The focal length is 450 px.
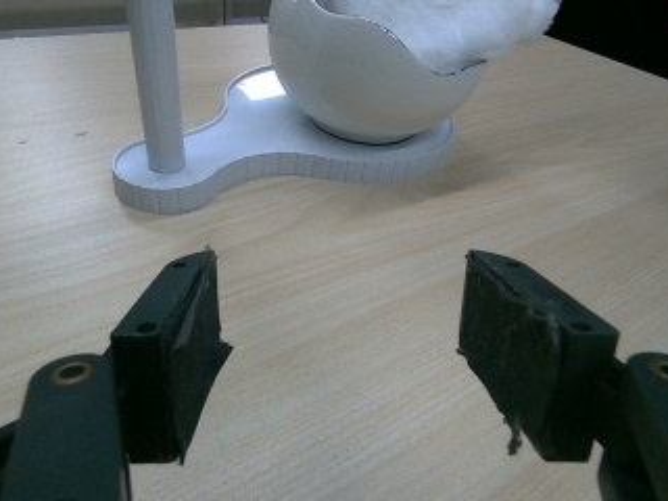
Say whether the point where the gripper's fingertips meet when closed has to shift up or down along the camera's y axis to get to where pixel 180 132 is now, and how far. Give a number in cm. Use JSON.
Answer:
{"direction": "up", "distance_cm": 6.9}

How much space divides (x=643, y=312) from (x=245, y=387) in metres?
0.196

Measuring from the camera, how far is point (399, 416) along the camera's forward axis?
0.539 feet

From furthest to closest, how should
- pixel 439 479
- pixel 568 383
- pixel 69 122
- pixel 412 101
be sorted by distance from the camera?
1. pixel 69 122
2. pixel 412 101
3. pixel 439 479
4. pixel 568 383

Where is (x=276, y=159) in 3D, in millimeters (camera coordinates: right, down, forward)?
(-35, -54, 270)

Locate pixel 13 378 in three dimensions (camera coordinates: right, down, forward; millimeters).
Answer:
(-111, 45, 149)

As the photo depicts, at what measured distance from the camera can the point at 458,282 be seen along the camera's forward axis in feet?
0.737

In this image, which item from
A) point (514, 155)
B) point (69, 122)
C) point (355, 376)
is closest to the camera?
point (355, 376)

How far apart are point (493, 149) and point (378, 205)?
5.22 inches

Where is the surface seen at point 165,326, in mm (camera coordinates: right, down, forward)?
(-27, 12, 70)

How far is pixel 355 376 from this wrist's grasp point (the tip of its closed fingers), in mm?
73

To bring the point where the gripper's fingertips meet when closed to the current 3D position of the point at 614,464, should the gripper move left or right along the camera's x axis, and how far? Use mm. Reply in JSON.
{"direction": "right", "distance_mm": 38}

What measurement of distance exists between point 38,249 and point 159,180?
6.6 cm

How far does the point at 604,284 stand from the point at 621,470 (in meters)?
0.201

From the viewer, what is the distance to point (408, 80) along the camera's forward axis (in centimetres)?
23.9

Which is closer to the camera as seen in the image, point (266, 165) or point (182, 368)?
point (182, 368)

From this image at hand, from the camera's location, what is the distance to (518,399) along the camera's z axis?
82 millimetres

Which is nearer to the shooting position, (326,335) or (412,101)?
(326,335)

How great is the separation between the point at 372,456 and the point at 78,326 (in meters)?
0.120

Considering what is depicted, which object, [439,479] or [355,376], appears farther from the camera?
[355,376]

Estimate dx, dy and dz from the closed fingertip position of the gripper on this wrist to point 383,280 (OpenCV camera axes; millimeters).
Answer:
(21, 7, 104)

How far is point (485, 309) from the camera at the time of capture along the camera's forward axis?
95 mm

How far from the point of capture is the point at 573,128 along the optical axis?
0.397 metres

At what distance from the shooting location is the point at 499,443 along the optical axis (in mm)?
162

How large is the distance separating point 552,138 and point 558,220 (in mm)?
122

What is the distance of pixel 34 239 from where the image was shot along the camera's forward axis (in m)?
0.202

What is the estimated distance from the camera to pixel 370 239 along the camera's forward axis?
24.1cm
